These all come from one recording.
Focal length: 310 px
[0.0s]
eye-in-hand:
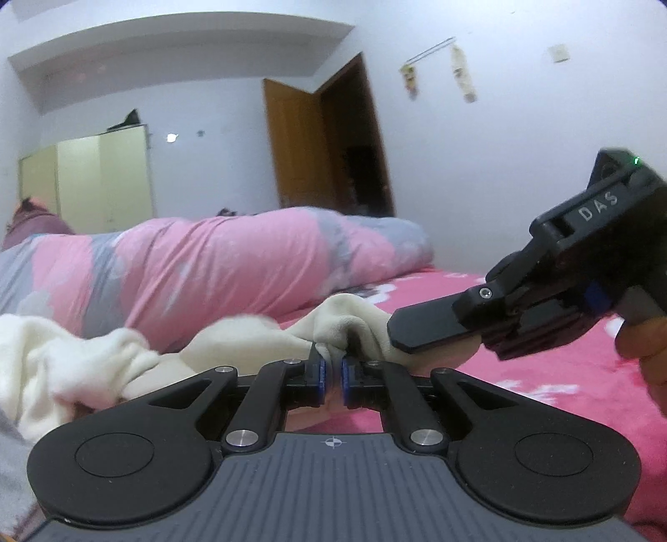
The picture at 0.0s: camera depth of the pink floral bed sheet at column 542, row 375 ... 1.1 ft
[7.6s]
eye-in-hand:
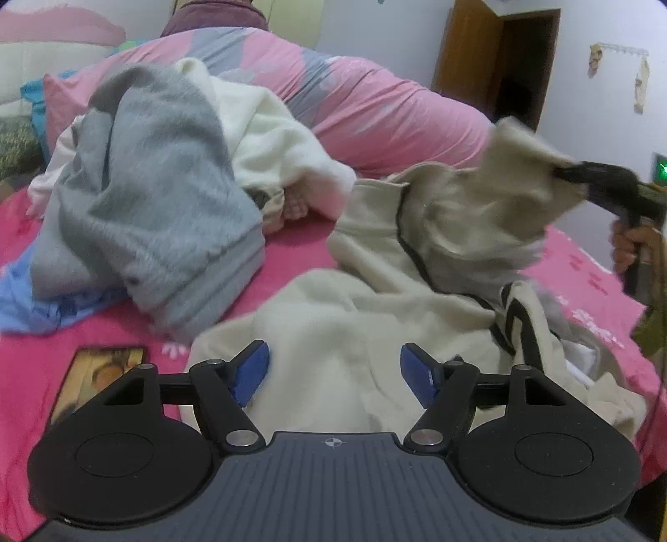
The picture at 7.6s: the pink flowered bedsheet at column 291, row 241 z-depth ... 1.5 ft
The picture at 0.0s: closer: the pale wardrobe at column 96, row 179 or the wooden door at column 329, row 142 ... The pale wardrobe
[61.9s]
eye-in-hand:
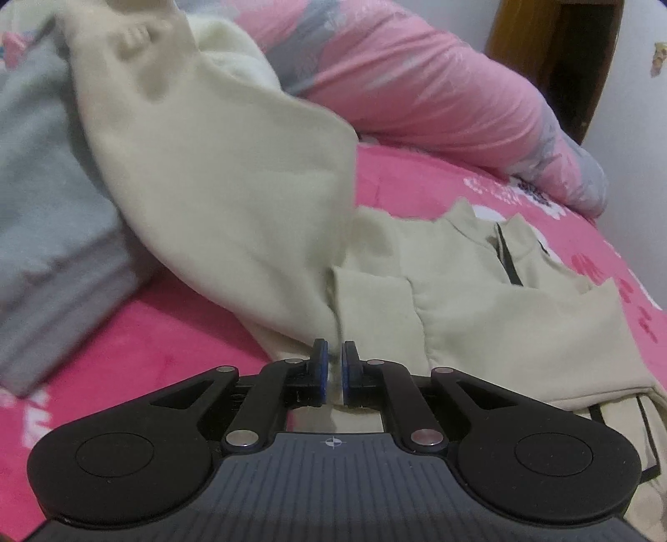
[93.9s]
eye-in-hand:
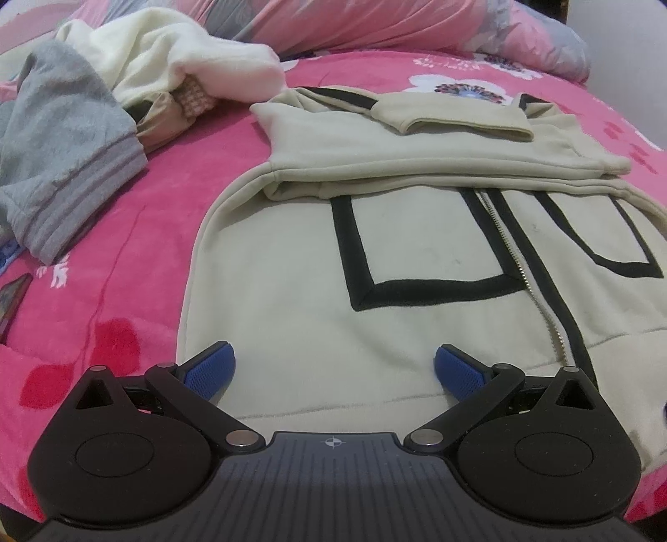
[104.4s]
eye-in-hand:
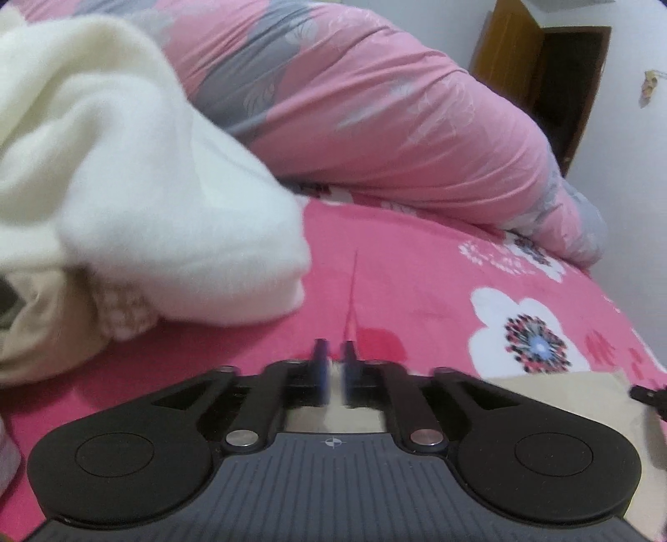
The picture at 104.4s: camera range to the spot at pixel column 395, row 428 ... 0.2 ft
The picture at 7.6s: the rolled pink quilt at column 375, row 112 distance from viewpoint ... 2.2 ft
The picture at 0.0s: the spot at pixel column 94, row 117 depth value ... 5.9 ft
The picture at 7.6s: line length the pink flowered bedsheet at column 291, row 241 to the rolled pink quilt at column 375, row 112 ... 1.5 ft
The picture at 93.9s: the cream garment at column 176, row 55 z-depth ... 0.9 ft
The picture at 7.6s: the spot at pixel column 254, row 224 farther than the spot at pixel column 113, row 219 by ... 0.4 ft
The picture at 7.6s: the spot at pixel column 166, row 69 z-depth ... 0.9 ft
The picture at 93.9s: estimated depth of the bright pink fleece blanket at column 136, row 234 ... 0.7 ft
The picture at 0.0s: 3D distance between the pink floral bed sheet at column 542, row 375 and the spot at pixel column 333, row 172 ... 9.2 ft
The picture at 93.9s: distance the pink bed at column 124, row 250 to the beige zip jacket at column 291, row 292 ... 0.5 ft
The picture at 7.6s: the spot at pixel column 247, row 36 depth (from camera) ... 1.8 ft
